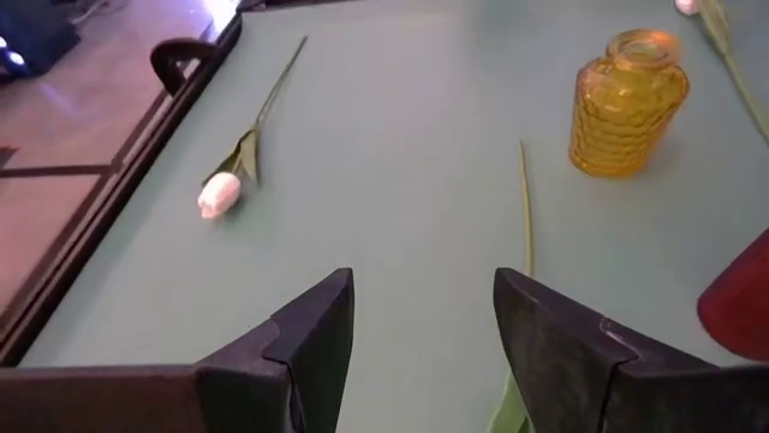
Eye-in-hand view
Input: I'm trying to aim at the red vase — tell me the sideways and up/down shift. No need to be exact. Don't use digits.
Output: right nineteen centimetres and down seven centimetres
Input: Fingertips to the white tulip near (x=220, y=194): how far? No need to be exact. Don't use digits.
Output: thirty centimetres
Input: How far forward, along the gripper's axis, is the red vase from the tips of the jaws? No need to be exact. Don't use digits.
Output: ten centimetres
